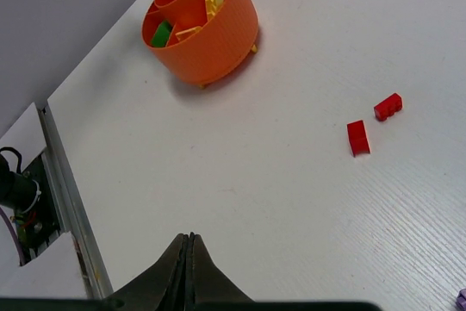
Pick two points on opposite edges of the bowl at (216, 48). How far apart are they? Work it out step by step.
Physical size ≈ 16.0 cm
Edge pixels: (143, 40), (257, 40)
Apparent size = 257 − 143 = 114 px
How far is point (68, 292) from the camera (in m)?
0.491
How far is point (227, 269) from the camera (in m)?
0.374
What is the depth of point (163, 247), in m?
0.434
